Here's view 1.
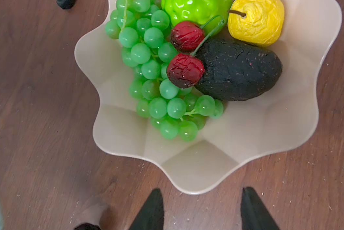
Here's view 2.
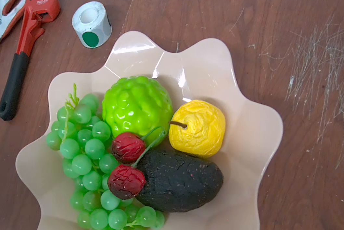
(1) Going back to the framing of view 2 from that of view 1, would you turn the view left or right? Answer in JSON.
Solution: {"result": "right"}
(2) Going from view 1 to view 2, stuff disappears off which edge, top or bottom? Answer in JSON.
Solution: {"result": "bottom"}
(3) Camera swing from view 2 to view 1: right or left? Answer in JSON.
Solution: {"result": "left"}
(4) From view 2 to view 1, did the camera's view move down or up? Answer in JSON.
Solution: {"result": "down"}
